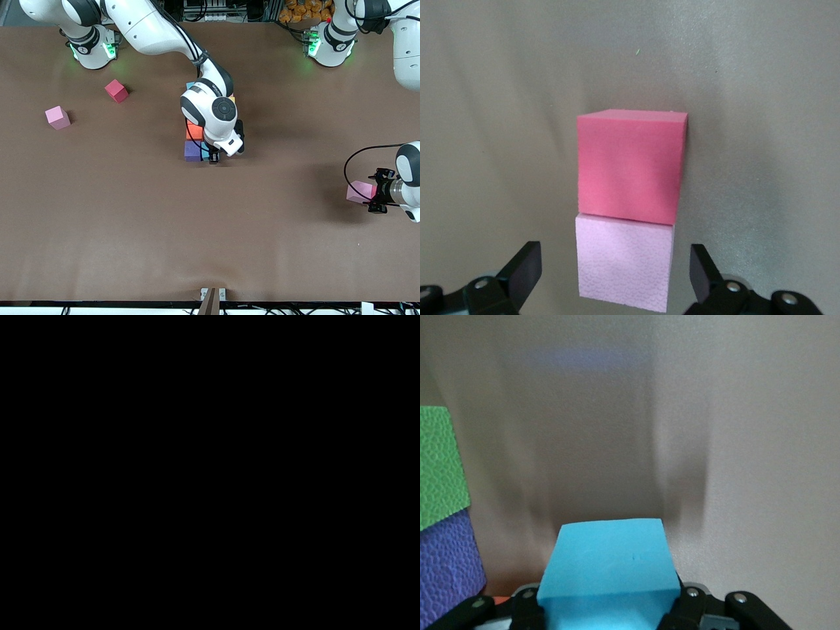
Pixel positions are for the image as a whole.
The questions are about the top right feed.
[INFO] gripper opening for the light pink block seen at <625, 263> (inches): 2.3
